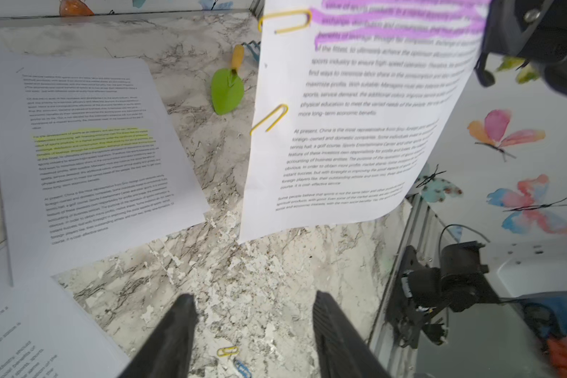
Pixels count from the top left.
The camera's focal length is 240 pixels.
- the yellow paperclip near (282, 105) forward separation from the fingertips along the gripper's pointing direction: 0.084 m
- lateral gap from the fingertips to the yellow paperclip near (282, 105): Right 0.021 m
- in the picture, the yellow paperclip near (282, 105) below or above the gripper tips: Above
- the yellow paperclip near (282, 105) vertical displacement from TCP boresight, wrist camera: Up 0.052 m
